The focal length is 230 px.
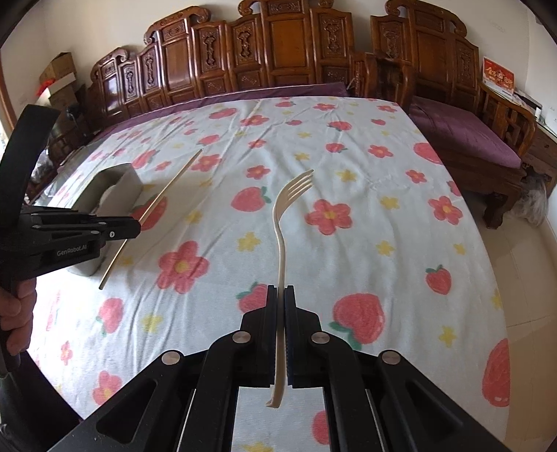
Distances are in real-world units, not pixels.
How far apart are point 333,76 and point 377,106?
2.256 feet

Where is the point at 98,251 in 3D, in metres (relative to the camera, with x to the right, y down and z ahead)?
(-0.127, 0.016, 0.121)

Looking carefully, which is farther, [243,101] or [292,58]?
[292,58]

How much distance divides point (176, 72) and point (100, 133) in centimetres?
85.1

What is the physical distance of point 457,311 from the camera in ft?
0.529

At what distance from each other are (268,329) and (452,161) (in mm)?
865

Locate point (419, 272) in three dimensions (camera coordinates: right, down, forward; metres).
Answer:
(0.146, 0.046, 0.198)

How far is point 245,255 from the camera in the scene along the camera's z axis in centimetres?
23.9

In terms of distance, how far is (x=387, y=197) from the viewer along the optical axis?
0.895 feet

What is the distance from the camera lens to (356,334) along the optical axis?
170 mm

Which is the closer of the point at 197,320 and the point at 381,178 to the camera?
the point at 197,320

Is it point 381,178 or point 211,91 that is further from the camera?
point 211,91

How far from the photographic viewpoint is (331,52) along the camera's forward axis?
0.912 m

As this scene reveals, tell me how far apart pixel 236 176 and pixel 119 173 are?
244 millimetres

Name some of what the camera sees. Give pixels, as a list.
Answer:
- cream plastic fork [281, 204]
- chopstick [160, 195]

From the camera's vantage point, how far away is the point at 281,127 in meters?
0.438

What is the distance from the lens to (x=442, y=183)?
28.3cm

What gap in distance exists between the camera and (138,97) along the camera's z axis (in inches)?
47.75
